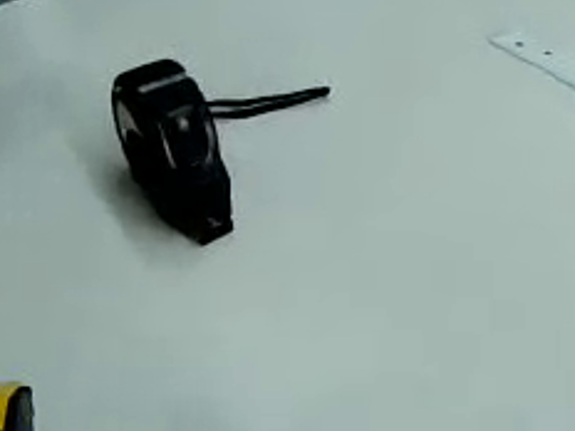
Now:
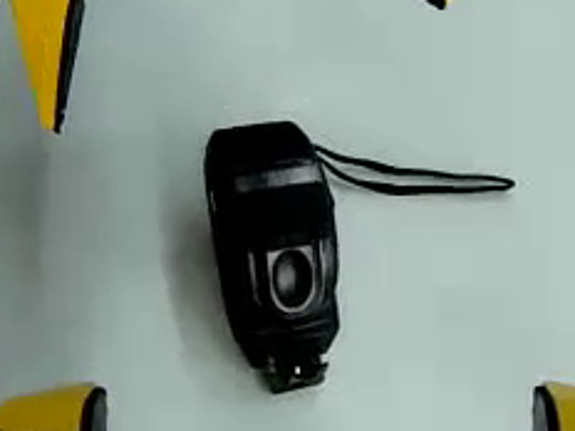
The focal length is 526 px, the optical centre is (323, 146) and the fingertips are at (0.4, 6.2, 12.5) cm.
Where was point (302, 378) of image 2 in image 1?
[218, 230]
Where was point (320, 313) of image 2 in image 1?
[216, 166]
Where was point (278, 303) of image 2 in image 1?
[190, 158]
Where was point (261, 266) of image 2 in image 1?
[171, 133]
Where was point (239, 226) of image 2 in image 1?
[150, 114]
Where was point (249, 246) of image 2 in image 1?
[158, 120]
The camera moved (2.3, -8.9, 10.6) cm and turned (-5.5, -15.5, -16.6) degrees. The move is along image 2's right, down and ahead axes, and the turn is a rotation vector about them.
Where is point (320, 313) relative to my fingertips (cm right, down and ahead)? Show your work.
Same point in image 1: (216, 166)
Lens distortion: small
Without the rotation = (216, 166) rotated by (5.5, 15.5, 16.6) degrees = (364, 105)
Parallax in y = 105 - 313 = -208 px
Pixels from centre = 105 - 146 = -41 px
Depth = (focal length * move down - pixels from centre * move ahead) / parallax = (526 * (-8.9) - (-41) * 10.6) / (-208) = (-4681.4 - (-434.6)) / (-208) = -4246.8 / (-208) = 20.4 cm
Right of the camera: about -0.1 cm
Down from the camera: about 6.7 cm
Offset = (right, down, depth) - fingertips = (-0.1, 6.7, 20.4) - (0.4, 6.2, 12.5) = (-0.5, 0.5, 7.9) cm
Between the fingers? no
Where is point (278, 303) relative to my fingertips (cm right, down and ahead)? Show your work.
Same point in image 1: (190, 158)
Lens distortion: small
Without the rotation = (190, 158) rotated by (5.5, 15.5, 16.6) degrees = (342, 91)
Parallax in y = 91 - 303 = -212 px
Pixels from centre = 91 - 146 = -55 px
Depth = (focal length * move down - pixels from centre * move ahead) / parallax = (526 * (-8.9) - (-55) * 10.6) / (-212) = (-4681.4 - (-583)) / (-212) = -4098.4 / (-212) = 19.3 cm
Right of the camera: about -1.7 cm
Down from the camera: about 6.0 cm
Offset = (right, down, depth) - fingertips = (-1.7, 6.0, 19.3) - (0.4, 6.2, 12.5) = (-2.1, -0.2, 6.8) cm
Between the fingers? no
